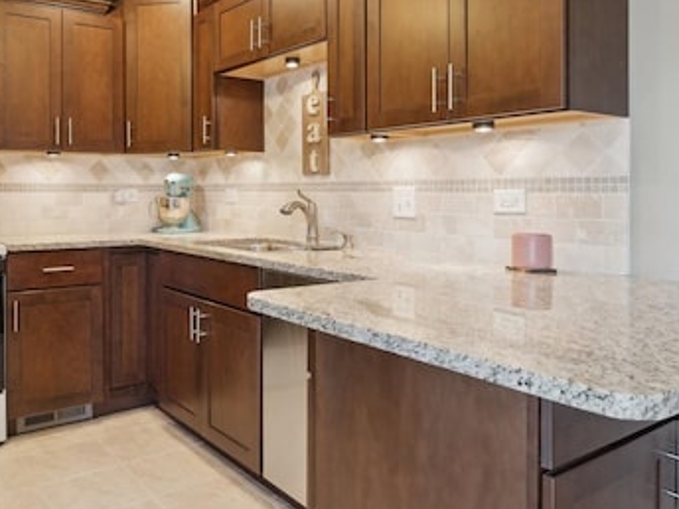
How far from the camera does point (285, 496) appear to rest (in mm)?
2294

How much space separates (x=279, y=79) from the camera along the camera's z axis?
3.14 meters

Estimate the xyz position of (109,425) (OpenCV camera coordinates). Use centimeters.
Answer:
(-115, 84, 296)

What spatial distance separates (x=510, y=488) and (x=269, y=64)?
7.51 ft

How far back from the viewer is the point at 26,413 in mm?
2769

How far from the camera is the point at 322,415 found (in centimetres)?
148

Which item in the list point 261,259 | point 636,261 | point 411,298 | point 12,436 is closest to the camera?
point 411,298

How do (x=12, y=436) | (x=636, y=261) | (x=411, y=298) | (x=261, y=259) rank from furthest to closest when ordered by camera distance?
(x=12, y=436) → (x=261, y=259) → (x=636, y=261) → (x=411, y=298)

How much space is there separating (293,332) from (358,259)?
0.42m

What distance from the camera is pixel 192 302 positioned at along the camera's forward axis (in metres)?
2.71

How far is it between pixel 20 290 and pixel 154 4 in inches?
66.1

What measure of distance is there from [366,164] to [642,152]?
116 cm

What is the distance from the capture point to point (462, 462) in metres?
1.15

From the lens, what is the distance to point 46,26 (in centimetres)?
298

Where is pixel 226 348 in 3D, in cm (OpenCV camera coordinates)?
(-48, 38, 250)

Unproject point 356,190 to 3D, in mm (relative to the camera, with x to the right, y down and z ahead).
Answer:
(66, -297, 2734)

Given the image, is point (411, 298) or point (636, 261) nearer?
point (411, 298)

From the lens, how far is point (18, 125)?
2.93 meters

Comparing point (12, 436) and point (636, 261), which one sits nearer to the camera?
point (636, 261)

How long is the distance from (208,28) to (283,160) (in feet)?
2.65

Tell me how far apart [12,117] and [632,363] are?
3.01 m

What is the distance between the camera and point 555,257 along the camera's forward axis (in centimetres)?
203
